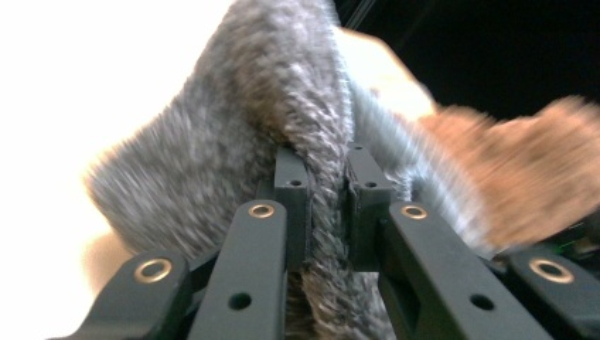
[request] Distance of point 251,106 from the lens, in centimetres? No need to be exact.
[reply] 12 cm
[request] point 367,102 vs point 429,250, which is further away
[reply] Point 367,102
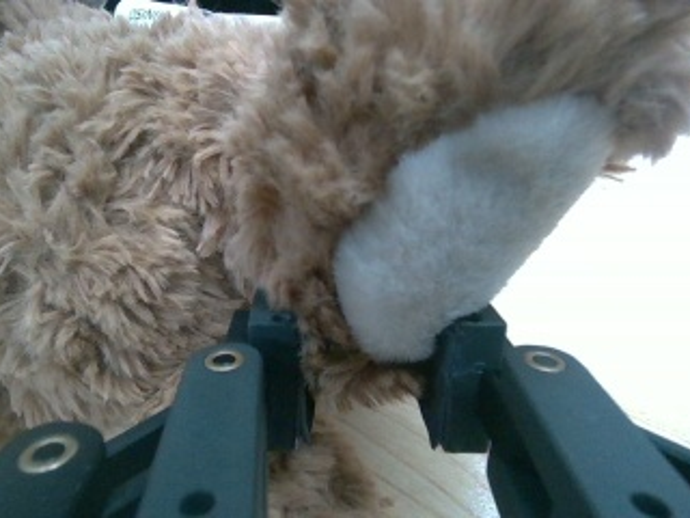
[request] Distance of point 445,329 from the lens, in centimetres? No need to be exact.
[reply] 8 cm
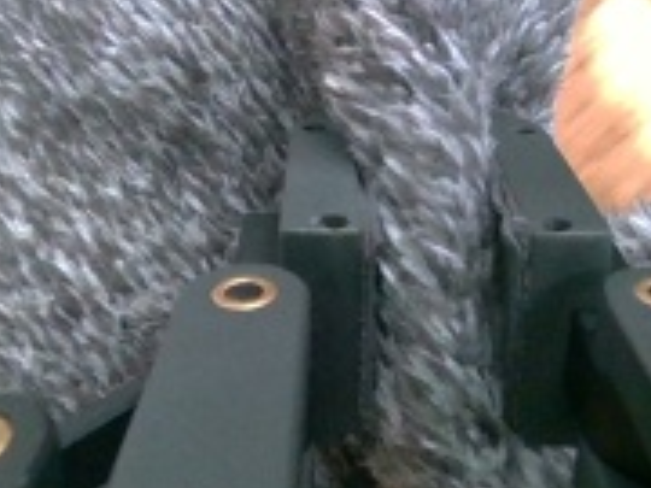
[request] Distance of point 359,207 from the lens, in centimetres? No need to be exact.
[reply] 9 cm
